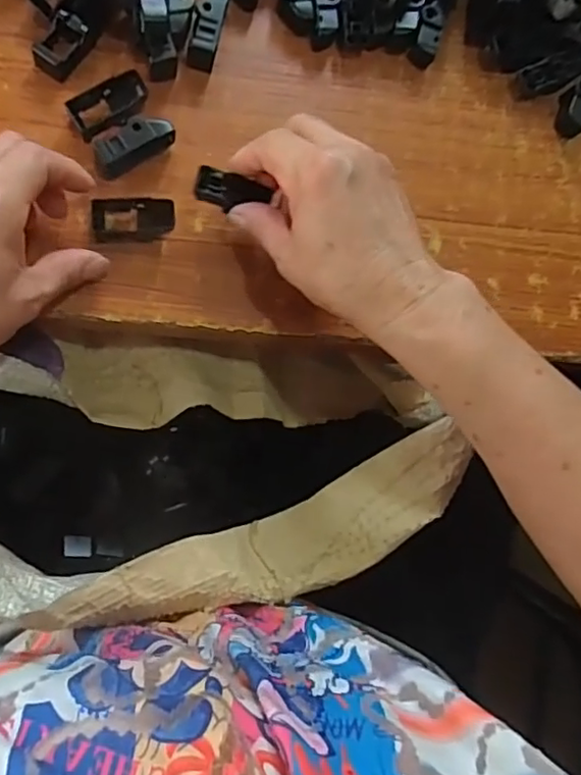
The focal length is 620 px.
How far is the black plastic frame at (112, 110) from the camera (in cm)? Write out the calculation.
Opposite edges: (73, 123), (144, 83)
Physical size ≈ 5.2 cm
Size in pixels = √((144 - 73)² + (123 - 83)²) = 81 px
Depth = focal length × physical size / size in pixels = 620 × 5.2 / 81 = 39.8 cm
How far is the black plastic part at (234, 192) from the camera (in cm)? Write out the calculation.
Opposite edges: (195, 180), (270, 202)
Physical size ≈ 4.7 cm
Size in pixels = √((270 - 195)² + (202 - 180)²) = 78 px
Depth = focal length × physical size / size in pixels = 620 × 4.7 / 78 = 37.4 cm
